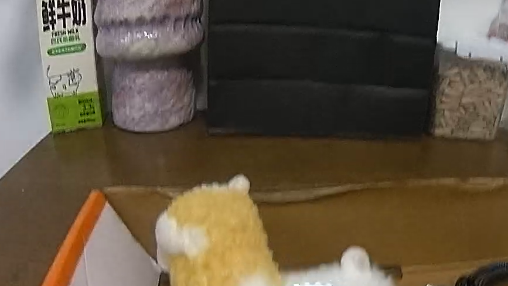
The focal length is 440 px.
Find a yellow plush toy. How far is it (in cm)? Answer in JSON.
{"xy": [212, 249], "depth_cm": 20.0}
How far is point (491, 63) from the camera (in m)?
0.482
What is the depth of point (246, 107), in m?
0.488
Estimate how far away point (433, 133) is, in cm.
53.2
